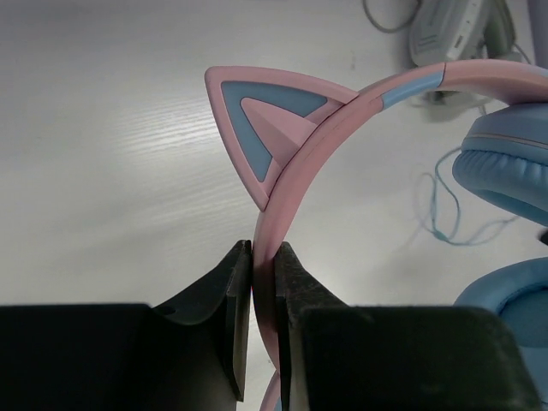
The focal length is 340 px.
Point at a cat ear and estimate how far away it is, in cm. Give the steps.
Position in the image: (267, 109)
Edges: (209, 69), (301, 145)
Apparent size = sqrt((301 - 209)**2 + (145 - 69)**2) = 119 px
Physical size ~ 4.1 cm
Depth = focal length * physical size / apparent size = 340 * 4.1 / 119 = 11.7 cm
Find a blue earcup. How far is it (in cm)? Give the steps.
Position in the image: (501, 164)
Edges: (500, 110), (500, 207)
Apparent size = 207 - 110 = 97 px
Physical size ~ 3.9 cm
Depth = focal length * physical size / apparent size = 340 * 3.9 / 97 = 13.7 cm
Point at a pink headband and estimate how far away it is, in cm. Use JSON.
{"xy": [301, 143], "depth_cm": 11.9}
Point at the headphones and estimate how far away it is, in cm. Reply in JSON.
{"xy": [282, 120], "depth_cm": 11.7}
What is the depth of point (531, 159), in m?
0.12
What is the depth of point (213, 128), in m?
0.35
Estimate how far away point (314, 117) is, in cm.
11.8
